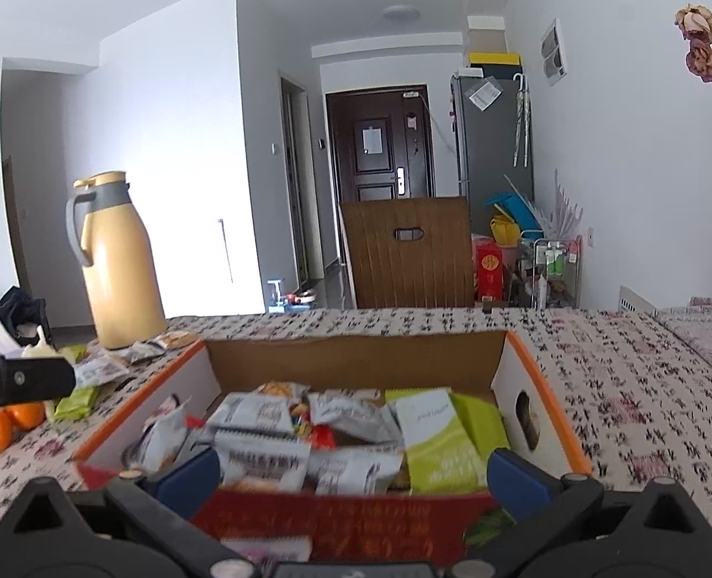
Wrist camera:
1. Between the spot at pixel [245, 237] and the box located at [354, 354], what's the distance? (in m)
~2.573 m.
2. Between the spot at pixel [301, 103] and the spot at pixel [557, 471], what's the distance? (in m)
~4.279 m.
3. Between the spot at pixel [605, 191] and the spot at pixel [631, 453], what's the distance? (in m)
~1.588 m.
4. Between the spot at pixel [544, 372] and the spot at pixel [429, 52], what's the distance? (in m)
~4.731 m.
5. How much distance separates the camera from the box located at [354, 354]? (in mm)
~410 mm.
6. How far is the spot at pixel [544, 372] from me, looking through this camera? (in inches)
~17.3 in.
